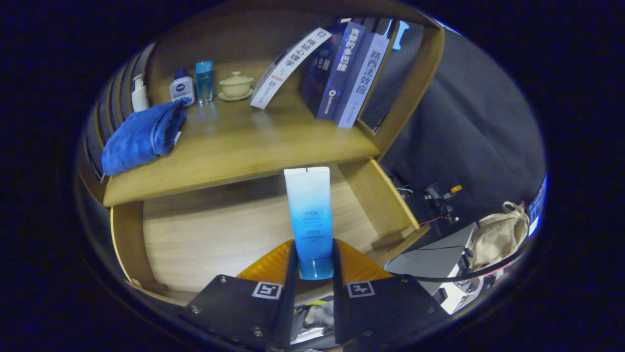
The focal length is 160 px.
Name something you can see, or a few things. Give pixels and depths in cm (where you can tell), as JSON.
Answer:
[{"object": "tube", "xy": [308, 215], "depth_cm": 13.0}, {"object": "glass", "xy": [204, 80]}, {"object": "books", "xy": [337, 74], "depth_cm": 21.8}, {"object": "tabletop", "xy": [234, 142], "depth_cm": 22.0}]

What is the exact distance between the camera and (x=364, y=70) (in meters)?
0.195

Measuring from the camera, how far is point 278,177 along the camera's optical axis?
334 mm

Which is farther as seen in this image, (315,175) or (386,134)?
(386,134)

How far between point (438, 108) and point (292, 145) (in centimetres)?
93.7

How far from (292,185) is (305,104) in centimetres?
31.1

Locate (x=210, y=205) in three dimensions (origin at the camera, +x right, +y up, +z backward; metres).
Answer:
(-0.205, -0.050, -0.259)

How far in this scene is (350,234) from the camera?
11.70 inches

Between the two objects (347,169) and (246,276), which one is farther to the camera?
(347,169)

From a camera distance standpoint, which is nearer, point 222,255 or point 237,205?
point 222,255

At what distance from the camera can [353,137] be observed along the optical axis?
0.291 m

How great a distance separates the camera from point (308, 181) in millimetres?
125

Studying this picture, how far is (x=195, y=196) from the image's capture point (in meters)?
0.258

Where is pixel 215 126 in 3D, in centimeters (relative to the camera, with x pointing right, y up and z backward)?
(-18.6, 11.7, -23.4)

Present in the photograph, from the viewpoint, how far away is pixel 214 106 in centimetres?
27.9

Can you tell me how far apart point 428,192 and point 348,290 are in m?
1.069

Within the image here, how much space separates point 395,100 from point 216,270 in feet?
1.477

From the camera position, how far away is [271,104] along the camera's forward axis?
1.044 feet
